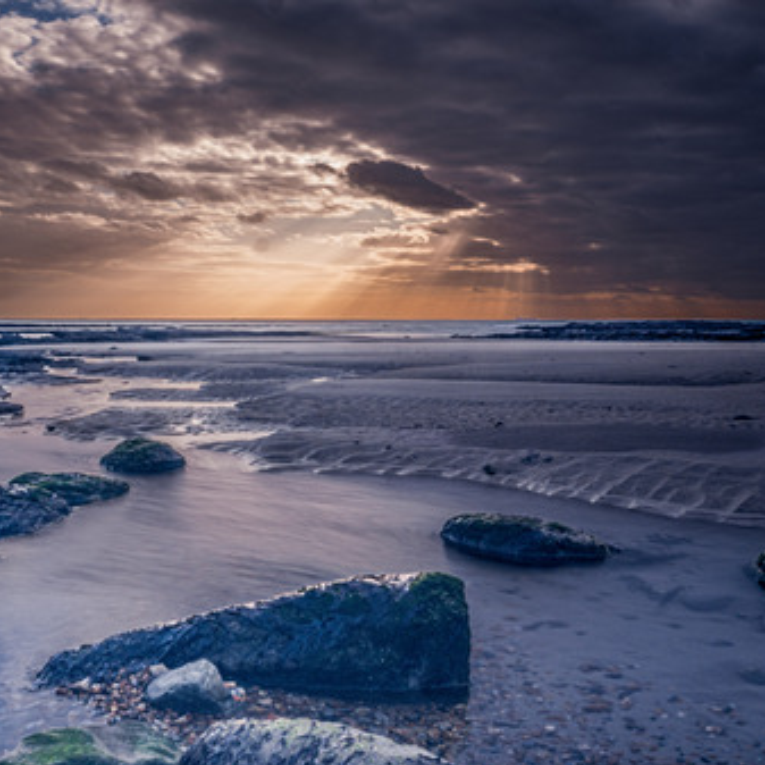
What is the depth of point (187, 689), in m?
2.715
